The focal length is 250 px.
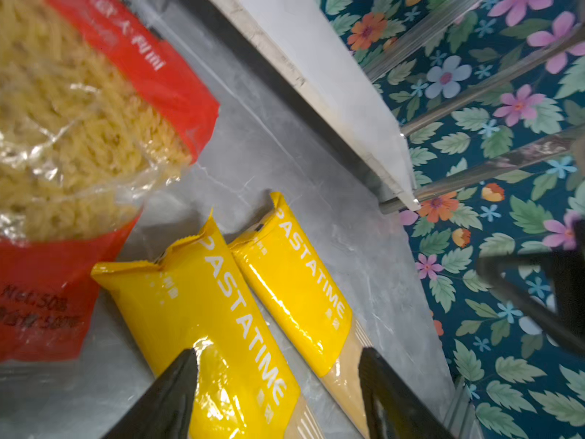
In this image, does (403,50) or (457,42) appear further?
(403,50)

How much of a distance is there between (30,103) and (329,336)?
0.848 feet

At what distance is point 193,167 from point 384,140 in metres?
0.341

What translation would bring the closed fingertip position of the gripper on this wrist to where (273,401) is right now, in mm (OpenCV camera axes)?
(-9, 69, 79)

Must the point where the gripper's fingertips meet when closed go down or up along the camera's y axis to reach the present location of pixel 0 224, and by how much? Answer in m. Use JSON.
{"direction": "up", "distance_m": 0.050}

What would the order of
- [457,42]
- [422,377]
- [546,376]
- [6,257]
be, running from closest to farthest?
[6,257]
[422,377]
[546,376]
[457,42]

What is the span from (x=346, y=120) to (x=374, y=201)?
0.208 meters

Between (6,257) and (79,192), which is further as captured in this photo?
(79,192)

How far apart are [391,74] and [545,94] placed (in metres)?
0.317

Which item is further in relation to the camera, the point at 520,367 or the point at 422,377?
the point at 520,367

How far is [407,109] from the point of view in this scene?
64.4 centimetres

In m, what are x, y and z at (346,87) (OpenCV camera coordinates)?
(0.080, -0.183, 0.370)

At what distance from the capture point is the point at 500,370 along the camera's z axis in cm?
51.2

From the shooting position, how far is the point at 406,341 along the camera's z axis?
410 millimetres

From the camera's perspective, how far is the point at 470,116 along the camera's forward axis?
0.556 metres

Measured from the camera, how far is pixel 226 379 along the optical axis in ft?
0.494

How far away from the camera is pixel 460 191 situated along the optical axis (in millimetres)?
568

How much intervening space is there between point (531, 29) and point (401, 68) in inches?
9.39

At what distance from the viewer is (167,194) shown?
18.9cm

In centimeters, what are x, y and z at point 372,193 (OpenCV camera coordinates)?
(16.0, -4.8, 50.0)

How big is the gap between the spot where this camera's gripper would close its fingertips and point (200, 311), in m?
0.075

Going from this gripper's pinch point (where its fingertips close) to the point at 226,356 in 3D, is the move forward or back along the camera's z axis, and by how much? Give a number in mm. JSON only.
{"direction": "forward", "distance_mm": 61}

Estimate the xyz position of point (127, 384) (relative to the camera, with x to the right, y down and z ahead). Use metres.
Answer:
(-0.096, 0.090, 0.137)

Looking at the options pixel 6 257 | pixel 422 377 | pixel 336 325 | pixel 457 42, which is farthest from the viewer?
pixel 457 42

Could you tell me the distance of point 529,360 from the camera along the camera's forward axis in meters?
0.485

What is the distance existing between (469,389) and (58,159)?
0.756 m

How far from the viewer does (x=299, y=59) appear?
0.906 feet
